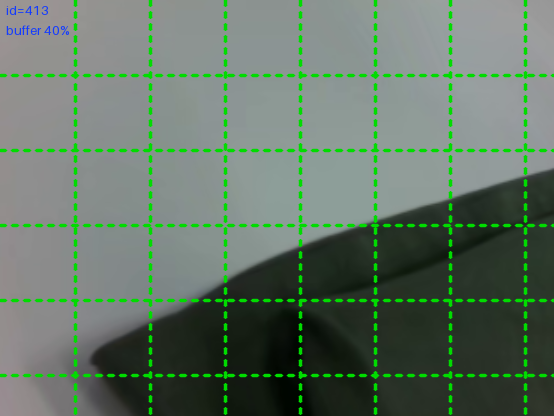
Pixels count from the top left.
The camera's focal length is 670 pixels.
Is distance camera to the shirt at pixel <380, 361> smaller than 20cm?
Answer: nope
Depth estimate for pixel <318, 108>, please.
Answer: The depth is 35.0cm.
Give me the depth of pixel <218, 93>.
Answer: About 31.4cm.
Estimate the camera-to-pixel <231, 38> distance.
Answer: Looks like 34.8cm.
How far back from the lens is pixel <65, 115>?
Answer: Roughly 25.6cm from the viewpoint.
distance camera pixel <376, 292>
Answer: Looks like 26.7cm.
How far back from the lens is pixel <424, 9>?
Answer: It's roughly 50.2cm from the lens.
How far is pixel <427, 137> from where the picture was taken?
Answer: Around 39.0cm.
